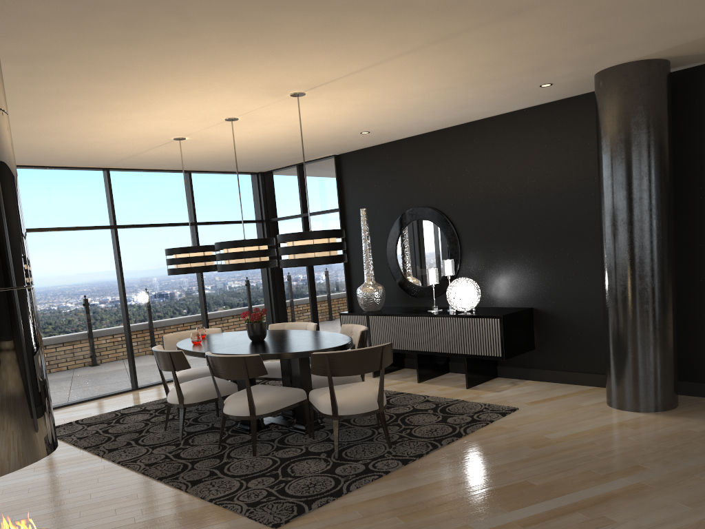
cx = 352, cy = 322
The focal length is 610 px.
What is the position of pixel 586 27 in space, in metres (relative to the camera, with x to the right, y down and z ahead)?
(1.44, -1.81, 3.74)

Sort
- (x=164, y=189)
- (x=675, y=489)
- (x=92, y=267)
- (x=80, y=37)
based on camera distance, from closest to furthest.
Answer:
(x=80, y=37) < (x=675, y=489) < (x=92, y=267) < (x=164, y=189)

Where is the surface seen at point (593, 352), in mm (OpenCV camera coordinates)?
(2317, 284, 5835)

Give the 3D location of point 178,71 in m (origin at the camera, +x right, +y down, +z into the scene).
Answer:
(-1.12, -1.61, 3.90)

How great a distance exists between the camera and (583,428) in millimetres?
4675

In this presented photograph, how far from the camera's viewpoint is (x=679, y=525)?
3.06 metres

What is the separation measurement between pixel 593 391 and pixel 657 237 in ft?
5.32

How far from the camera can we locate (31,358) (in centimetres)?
208

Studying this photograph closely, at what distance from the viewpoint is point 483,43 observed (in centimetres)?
386

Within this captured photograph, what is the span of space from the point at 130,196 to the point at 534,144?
4817 mm

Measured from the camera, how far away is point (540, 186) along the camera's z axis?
5.96m

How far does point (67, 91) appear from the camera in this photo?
13.5ft

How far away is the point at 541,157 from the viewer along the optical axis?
19.4ft

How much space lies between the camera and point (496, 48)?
157 inches

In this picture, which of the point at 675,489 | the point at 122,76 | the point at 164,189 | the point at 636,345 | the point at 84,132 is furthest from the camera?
the point at 164,189

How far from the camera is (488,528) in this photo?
3196 millimetres

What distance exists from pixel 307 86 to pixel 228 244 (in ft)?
4.87

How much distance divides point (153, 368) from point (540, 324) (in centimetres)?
479

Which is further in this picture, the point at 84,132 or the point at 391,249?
the point at 391,249

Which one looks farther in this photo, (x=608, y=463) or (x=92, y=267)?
(x=92, y=267)

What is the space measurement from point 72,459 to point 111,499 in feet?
3.92

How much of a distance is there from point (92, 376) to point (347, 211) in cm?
373
